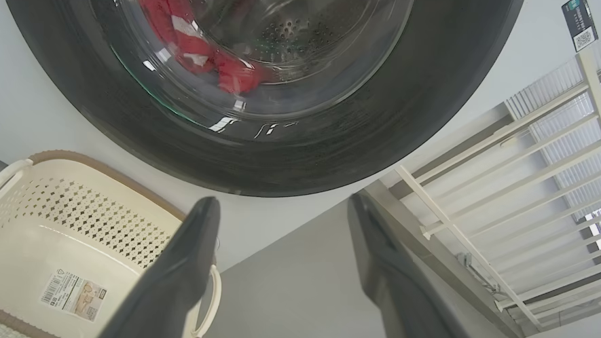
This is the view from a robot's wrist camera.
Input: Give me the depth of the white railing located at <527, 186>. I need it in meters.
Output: The camera sees the white railing located at <527, 186> at a depth of 1.412 meters.
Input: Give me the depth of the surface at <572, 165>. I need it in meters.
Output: The camera sees the surface at <572, 165> at a depth of 1.324 meters.
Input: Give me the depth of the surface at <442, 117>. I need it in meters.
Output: The camera sees the surface at <442, 117> at a depth of 0.347 meters.
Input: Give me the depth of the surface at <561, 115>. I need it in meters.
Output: The camera sees the surface at <561, 115> at a depth of 1.203 meters.
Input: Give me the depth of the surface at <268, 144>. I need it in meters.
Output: The camera sees the surface at <268, 144> at a depth of 0.388 meters.
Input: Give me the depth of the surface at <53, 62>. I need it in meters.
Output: The camera sees the surface at <53, 62> at a depth of 0.310 meters.
